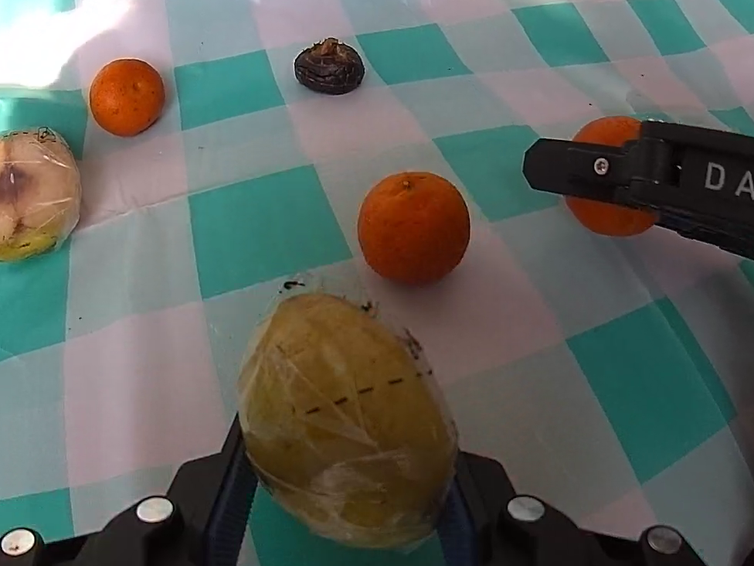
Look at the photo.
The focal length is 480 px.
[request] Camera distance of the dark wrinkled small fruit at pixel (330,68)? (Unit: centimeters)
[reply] Approximately 22.2 centimeters.
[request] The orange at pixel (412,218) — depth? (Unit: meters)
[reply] Close to 0.145 meters.
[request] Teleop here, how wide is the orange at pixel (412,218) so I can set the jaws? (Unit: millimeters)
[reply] I'd put it at 36 millimeters.
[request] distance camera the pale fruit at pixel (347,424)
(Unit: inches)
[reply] It's about 3.2 inches away.
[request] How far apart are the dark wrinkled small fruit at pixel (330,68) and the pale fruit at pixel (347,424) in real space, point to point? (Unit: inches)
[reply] Approximately 7.9 inches.
